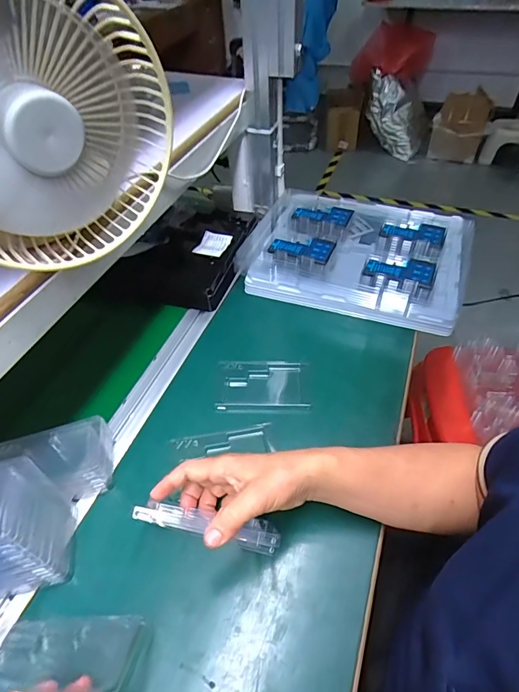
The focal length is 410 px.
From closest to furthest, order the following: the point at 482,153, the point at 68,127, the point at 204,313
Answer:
the point at 68,127
the point at 204,313
the point at 482,153

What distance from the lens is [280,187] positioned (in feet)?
2.59

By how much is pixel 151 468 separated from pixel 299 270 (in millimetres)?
344

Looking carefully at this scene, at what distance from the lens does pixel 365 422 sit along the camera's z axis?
20.03 inches

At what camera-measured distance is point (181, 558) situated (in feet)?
1.35

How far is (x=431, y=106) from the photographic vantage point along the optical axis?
233.8cm

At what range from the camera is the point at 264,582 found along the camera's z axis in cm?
39.6

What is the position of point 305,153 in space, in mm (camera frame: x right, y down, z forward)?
(283, -1181, 2539)

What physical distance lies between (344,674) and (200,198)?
0.76 meters

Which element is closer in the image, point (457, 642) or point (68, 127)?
point (457, 642)

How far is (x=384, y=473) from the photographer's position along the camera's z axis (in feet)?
1.29

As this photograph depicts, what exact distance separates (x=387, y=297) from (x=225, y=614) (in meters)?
0.43

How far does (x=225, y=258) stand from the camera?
678 millimetres

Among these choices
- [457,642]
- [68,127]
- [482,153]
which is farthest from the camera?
[482,153]

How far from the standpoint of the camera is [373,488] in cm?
39.3

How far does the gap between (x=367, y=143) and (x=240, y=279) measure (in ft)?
7.75

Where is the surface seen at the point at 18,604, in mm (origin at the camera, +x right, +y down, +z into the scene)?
(-222, 238, 382)

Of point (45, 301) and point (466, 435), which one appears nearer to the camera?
point (45, 301)

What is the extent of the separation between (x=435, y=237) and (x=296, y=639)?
1.885 ft

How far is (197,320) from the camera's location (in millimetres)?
640

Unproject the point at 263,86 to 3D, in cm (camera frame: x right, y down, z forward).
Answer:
(0.5, -40.1, 64.2)

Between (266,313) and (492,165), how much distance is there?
6.849 feet
